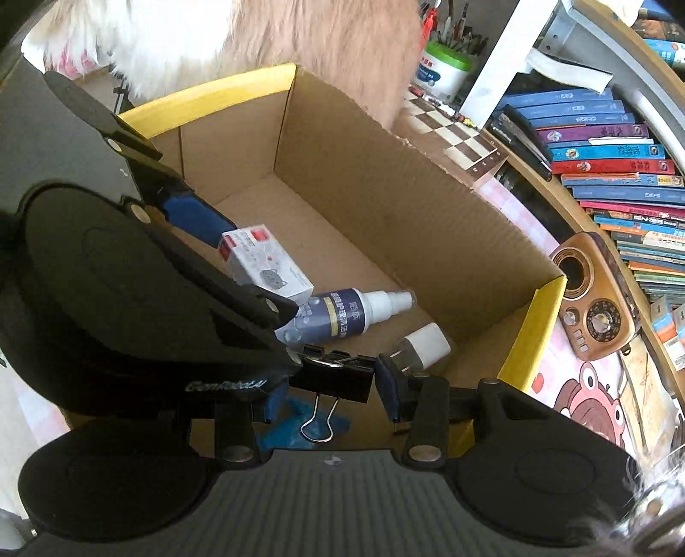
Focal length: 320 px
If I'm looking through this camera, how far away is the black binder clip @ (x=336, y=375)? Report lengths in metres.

That's 0.129 m.

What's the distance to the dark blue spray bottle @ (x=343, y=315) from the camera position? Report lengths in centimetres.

Roughly 20.1 cm from the viewpoint.

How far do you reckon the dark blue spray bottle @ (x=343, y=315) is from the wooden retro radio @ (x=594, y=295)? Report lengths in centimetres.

About 27.8 cm.

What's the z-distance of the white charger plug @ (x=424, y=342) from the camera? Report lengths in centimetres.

21.2 cm.

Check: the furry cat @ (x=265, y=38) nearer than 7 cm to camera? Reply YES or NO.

NO

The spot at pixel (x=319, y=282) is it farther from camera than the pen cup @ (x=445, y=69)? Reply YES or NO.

NO

